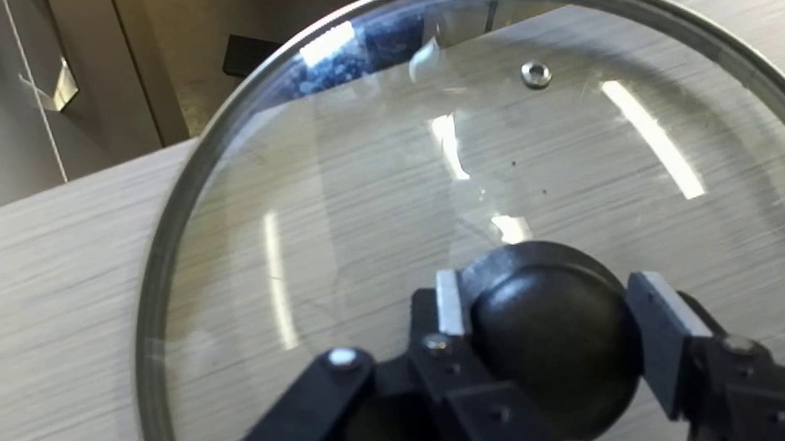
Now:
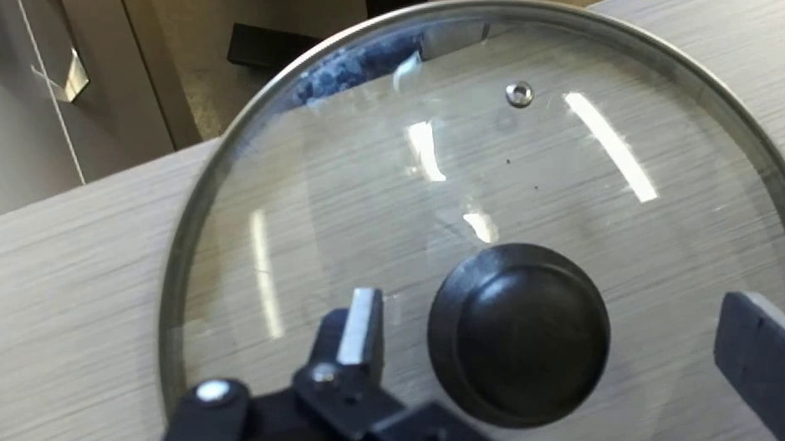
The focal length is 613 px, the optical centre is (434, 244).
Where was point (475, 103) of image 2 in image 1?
[499, 92]
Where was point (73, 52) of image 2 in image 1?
[62, 61]
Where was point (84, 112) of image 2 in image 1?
[72, 122]
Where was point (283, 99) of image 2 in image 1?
[275, 84]
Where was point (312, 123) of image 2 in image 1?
[312, 113]
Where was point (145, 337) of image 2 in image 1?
[121, 357]
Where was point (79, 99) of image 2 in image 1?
[67, 109]
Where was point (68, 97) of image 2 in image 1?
[56, 106]
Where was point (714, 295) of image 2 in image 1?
[766, 299]
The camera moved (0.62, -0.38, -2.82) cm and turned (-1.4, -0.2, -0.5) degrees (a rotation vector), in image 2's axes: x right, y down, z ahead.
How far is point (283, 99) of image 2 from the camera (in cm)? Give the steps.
Same point in image 1: (275, 84)
Lens distortion: small
Corrected for the turn = (275, 84) rotated by (1.4, 0.2, 0.5) degrees = (278, 67)
Shift in y = 67 − 99 = -32 px
Pixels from centre = 67 − 244 = -177 px
Depth = (focal length × move down − pixels from centre × move ahead) / shift = (613 × (-0.38) − (-177) × (-2.82)) / (-32) = (-232.94 − 499.14) / (-32) = -732.08 / (-32) = 22.9 cm
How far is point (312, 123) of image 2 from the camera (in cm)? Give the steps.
Same point in image 1: (312, 113)
Lens distortion: small
Corrected for the turn = (312, 113) rotated by (1.4, 0.2, 0.5) degrees = (315, 96)
Shift in y = 96 − 123 = -27 px
Pixels from centre = 96 − 244 = -148 px
Depth = (focal length × move down − pixels from centre × move ahead) / shift = (613 × (-0.38) − (-148) × (-2.82)) / (-27) = (-232.94 − 417.36) / (-27) = -650.3 / (-27) = 24.1 cm
